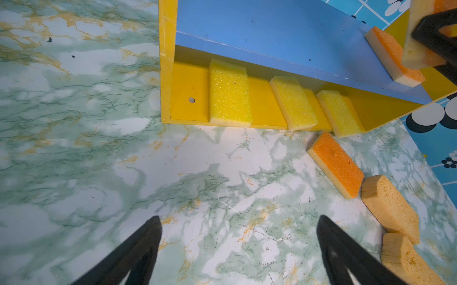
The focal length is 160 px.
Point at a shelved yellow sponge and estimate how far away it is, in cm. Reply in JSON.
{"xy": [337, 107], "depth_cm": 39.2}
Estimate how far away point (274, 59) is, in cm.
16.7
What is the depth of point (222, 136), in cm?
27.0
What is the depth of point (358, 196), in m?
0.338
